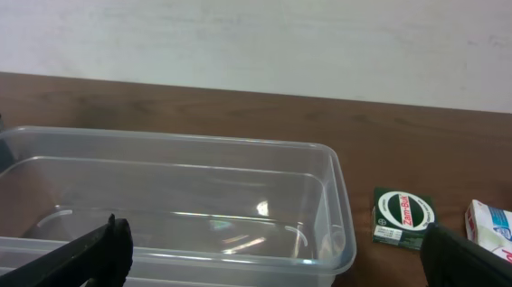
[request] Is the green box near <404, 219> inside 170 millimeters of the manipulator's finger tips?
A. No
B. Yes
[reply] A
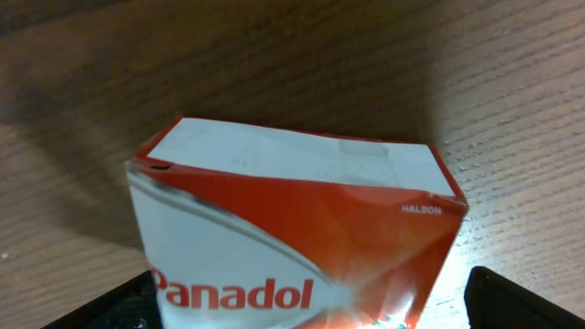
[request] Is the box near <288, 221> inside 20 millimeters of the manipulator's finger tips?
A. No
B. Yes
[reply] A
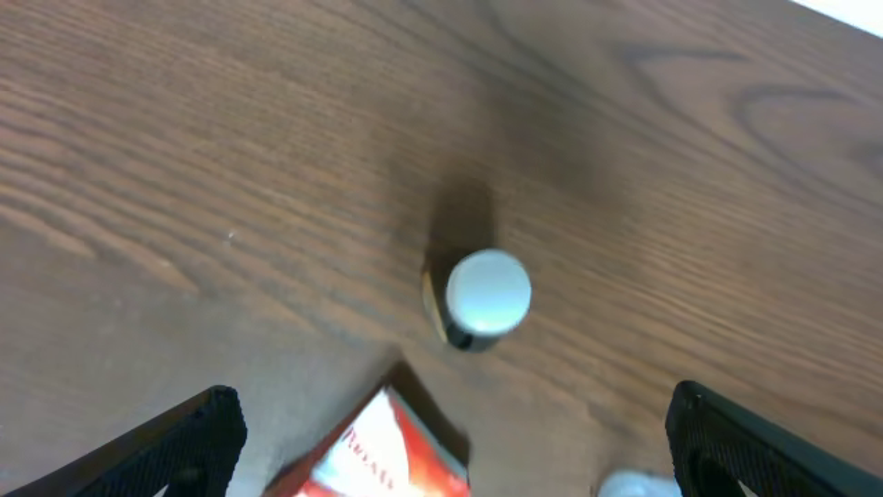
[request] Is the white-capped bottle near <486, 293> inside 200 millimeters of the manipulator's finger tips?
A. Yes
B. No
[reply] A
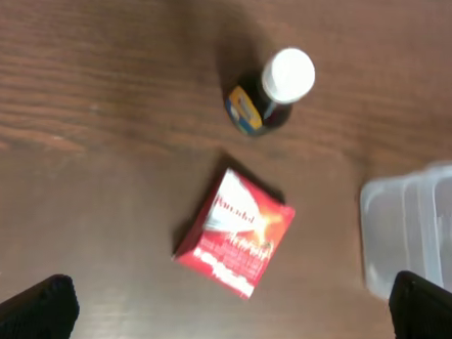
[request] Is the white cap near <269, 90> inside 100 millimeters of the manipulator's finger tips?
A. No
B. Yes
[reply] A
